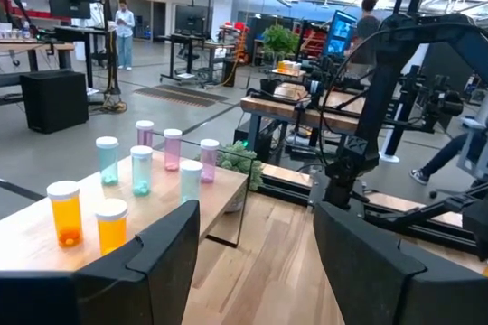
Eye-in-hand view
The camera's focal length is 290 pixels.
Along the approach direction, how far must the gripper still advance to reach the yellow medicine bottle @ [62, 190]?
0.145 meters
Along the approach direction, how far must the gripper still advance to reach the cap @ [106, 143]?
0.269 meters
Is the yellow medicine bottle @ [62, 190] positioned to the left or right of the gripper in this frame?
left
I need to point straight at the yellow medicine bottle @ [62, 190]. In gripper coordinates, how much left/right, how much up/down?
left by 0.169 meters, down by 0.057 meters
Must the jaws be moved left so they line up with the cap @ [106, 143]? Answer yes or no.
yes
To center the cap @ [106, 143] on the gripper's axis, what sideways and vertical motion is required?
left by 0.180 meters, down by 0.047 meters
